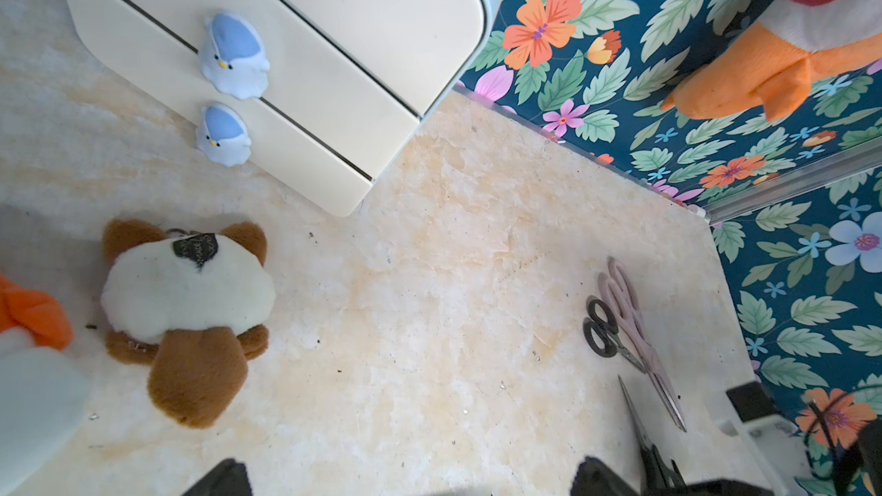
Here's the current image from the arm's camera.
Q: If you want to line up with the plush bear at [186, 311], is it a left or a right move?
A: The plush bear at [186, 311]? left.
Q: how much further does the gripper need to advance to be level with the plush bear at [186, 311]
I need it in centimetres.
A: Still 7.6 centimetres.
